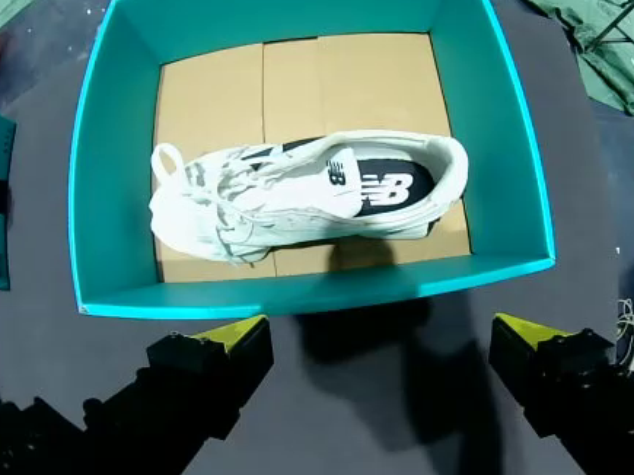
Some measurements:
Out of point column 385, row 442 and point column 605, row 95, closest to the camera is point column 385, row 442.
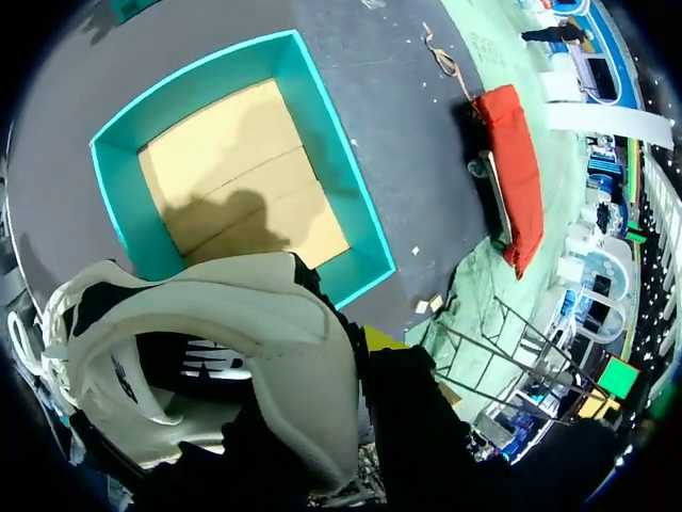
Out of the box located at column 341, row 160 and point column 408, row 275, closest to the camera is the box located at column 341, row 160.
